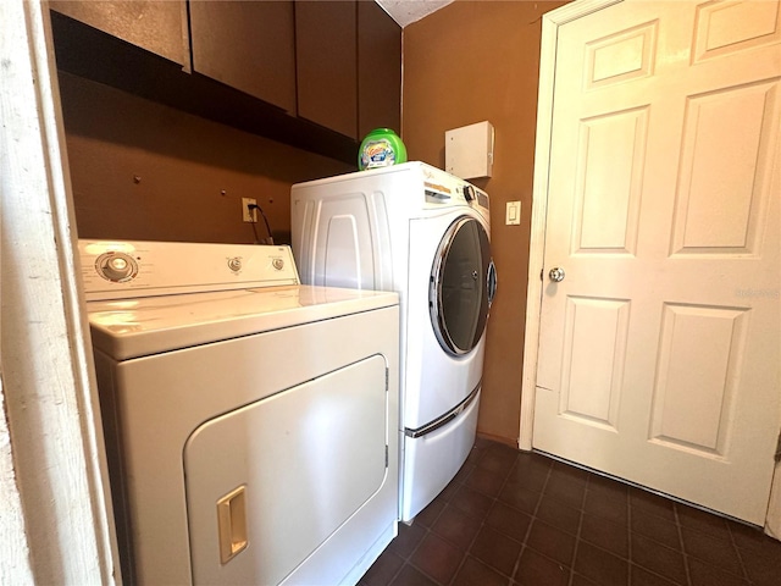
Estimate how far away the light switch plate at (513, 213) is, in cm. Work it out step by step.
Opposite edges: (513, 201), (512, 225)
Actual size ≈ 12.6 cm
Apparent size = √((513 − 512)² + (225 − 201)²) = 24 px
Focal length ≈ 320 px
Depth = focal length × actual size ÷ apparent size = 320 × 12.6 ÷ 24 = 168.0 cm
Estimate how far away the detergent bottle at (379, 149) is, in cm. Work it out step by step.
Opposite edges: (358, 152), (407, 152)
Actual size ≈ 20.3 cm
Apparent size = 407 − 358 = 49 px
Depth = focal length × actual size ÷ apparent size = 320 × 20.3 ÷ 49 = 132.6 cm
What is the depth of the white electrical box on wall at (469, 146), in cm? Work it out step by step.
Opposite edges: (469, 124), (469, 180)
Actual size ≈ 29.2 cm
Apparent size = 180 − 124 = 56 px
Depth = focal length × actual size ÷ apparent size = 320 × 29.2 ÷ 56 = 166.9 cm
